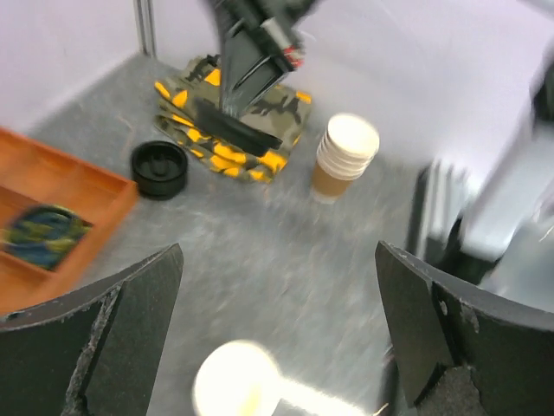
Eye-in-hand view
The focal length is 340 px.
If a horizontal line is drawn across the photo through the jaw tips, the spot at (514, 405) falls below it.
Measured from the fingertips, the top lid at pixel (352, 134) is 44.5 cm away.
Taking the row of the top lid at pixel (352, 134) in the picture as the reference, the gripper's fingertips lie below it.
